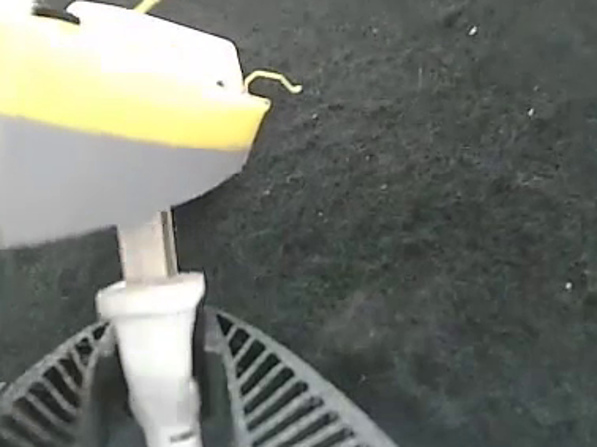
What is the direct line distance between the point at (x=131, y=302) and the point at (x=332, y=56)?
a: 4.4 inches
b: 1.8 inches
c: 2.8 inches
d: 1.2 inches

a

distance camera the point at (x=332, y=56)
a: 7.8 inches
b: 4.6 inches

a

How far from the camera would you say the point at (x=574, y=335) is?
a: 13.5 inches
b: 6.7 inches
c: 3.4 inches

b

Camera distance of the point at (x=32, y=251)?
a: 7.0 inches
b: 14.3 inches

a

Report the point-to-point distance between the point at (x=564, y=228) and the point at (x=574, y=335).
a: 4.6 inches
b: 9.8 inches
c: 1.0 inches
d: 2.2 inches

c

